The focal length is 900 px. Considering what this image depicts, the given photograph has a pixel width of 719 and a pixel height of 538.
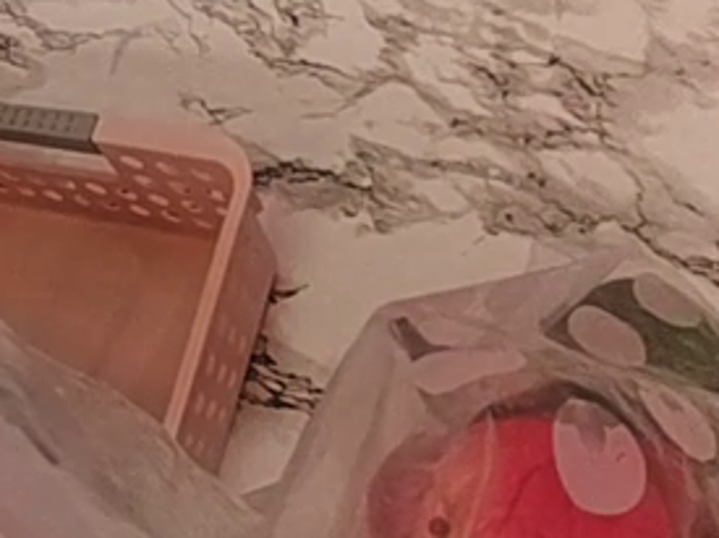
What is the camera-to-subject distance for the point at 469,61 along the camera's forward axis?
0.402 metres

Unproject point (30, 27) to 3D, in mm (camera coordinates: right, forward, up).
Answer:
(-170, 446, 132)

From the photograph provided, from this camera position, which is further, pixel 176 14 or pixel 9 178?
pixel 176 14

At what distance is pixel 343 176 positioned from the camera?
39.1cm

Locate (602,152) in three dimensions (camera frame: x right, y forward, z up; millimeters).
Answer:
(105, 379, 51)

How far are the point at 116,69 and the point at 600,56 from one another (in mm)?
229

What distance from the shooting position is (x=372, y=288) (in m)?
0.372

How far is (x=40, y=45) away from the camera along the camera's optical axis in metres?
0.440

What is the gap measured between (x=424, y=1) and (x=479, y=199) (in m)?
0.106

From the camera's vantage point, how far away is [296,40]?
0.417 metres

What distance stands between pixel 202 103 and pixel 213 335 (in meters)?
0.151

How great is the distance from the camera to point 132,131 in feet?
1.030

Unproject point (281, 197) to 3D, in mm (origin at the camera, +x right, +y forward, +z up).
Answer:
(-34, 391, 31)

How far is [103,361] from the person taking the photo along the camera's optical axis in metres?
0.373

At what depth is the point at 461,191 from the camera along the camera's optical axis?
0.381 meters

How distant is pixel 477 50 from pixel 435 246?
9.7 cm

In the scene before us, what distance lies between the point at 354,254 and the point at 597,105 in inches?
5.00

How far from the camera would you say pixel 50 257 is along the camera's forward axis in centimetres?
39.3

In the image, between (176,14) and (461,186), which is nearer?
(461,186)

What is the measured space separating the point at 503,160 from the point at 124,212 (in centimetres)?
16.4
